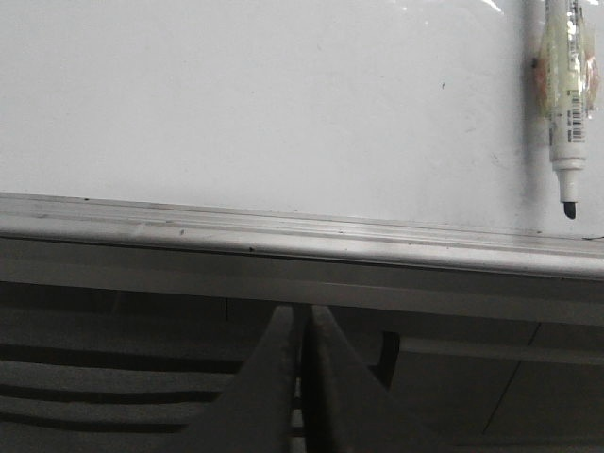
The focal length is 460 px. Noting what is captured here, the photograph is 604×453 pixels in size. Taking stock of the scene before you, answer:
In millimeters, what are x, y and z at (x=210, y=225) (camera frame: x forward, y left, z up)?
(229, 45, -9)

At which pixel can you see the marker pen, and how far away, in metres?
(569, 105), 0.206 metres

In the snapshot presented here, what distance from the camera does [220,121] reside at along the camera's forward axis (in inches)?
9.08

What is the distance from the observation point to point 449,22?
0.230m

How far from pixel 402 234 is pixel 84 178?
15.9cm

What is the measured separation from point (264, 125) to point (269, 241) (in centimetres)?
5.7

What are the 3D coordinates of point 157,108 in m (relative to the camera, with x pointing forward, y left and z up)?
(0.231, 0.072, 0.049)

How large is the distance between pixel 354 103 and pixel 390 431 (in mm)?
185

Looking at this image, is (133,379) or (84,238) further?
(133,379)

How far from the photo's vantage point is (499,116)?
230 mm

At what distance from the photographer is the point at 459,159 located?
9.03 inches

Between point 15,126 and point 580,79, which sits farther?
point 15,126

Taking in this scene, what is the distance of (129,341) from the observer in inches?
12.47

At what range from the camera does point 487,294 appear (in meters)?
0.238

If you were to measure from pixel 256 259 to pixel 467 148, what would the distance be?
0.117 metres

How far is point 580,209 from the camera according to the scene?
229 millimetres

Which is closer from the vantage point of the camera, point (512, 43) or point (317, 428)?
point (317, 428)

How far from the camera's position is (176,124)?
231 mm
